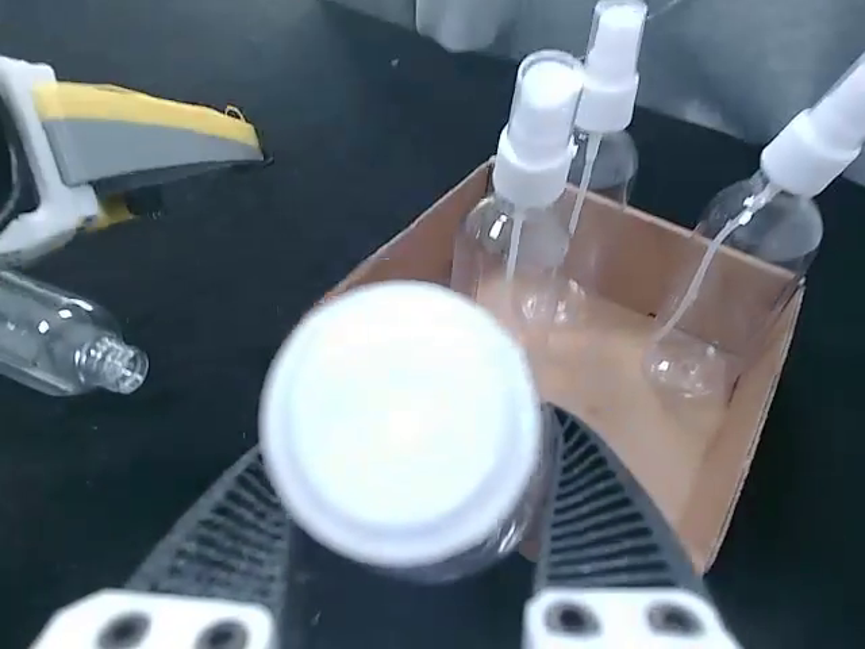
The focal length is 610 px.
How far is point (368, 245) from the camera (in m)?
0.323
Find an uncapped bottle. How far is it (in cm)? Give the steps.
Pixel: (60, 348)
Opposite edges: (46, 394), (82, 299)
Apparent span = sqrt((82 - 46)^2 + (394 - 299)^2) = 102 px
True span ≈ 4.0 cm
Distance from the camera = focal length * true span / apparent span = 610 * 4.0 / 102 = 23.9 cm
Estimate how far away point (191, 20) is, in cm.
48.3
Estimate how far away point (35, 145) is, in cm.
14.4
